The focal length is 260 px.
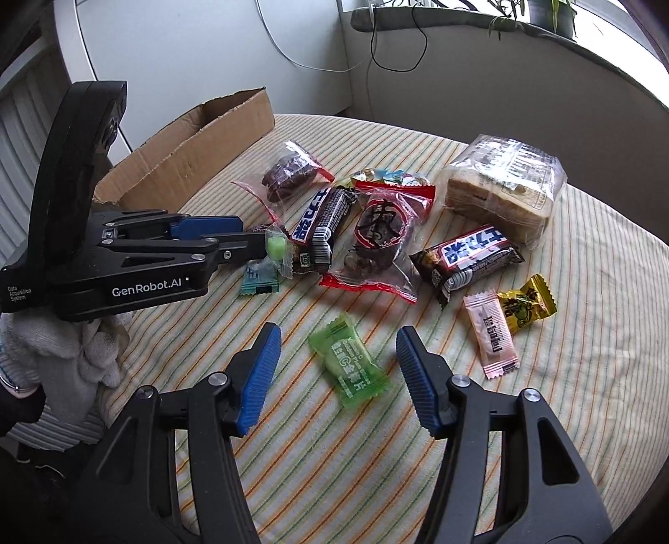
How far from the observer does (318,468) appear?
0.305ft

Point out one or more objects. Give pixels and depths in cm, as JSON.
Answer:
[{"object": "green candy", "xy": [349, 361], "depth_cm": 12.2}]

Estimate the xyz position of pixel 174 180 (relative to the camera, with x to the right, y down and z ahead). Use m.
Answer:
(-0.166, -0.086, 0.217)

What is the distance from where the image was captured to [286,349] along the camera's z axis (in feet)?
0.44

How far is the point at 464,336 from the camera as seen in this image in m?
0.12

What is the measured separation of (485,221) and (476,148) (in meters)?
0.07

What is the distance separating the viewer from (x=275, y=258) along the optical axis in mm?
157

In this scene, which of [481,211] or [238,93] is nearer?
[481,211]

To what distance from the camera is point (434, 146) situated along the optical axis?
243 mm

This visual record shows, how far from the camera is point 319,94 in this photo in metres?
0.57

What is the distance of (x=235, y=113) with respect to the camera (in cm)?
25.3

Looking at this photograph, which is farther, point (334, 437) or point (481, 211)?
point (481, 211)

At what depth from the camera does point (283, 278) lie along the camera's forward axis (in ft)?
0.54

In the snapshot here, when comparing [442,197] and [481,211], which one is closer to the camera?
[481,211]

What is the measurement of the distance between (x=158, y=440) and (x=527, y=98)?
714 mm

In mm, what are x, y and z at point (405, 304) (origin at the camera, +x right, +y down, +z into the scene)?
(40, 23, 142)

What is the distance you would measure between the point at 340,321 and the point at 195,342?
0.09m

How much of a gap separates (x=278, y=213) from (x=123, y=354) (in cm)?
17.4
